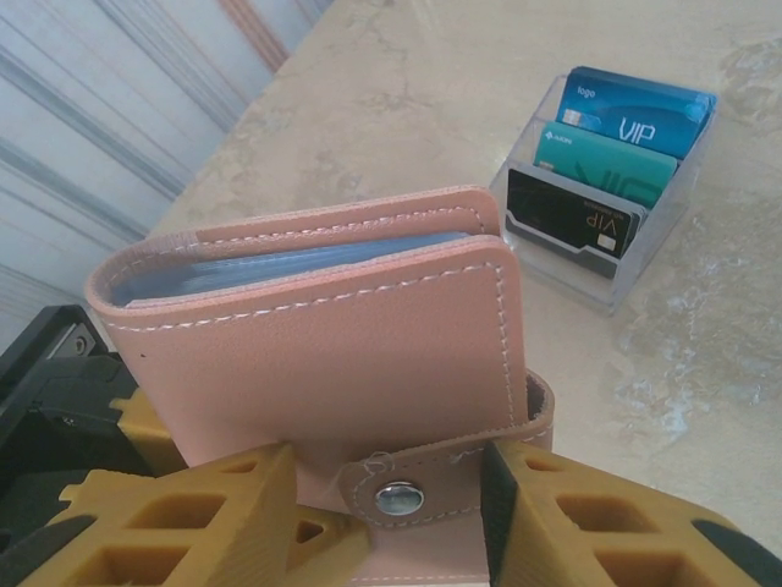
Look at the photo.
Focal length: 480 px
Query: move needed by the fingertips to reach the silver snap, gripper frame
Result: 0.2 cm right, then 0.8 cm down, then 0.1 cm back
